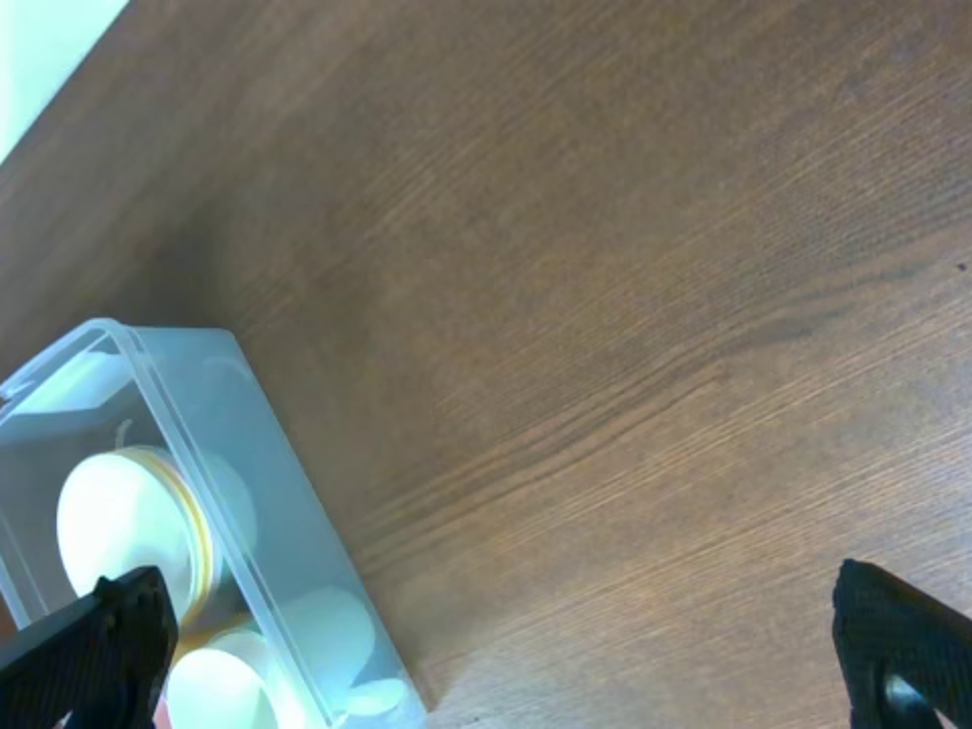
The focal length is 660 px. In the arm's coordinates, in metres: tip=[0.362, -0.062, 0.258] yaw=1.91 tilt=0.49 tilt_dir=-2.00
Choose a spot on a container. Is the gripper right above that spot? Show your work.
Container: at (181, 395)
Going straight down, the gripper lands at: (673, 386)
Error right in the picture ≈ -0.260 m
Error up in the picture ≈ -0.011 m
Picture right, in the arm's axes = (cos(yaw), sin(yaw)) = (cos(1.91), sin(1.91)) = (-0.333, 0.943)
Picture up, in the arm's axes = (-sin(yaw), cos(yaw)) = (-0.943, -0.333)
Move = error right · picture right + error up · picture up = -0.260 · (-0.333, 0.943) + (-0.011) · (-0.943, -0.333) = (0.097, -0.242) m
Goal = tip + move = (0.362, -0.062) + (0.097, -0.242) = (0.459, -0.304) m
Distance to move = √(0.097² + (-0.242)²) = 0.261 m
Lined up (within 0.02 m)? 0.261 ≥ 0.02, so no
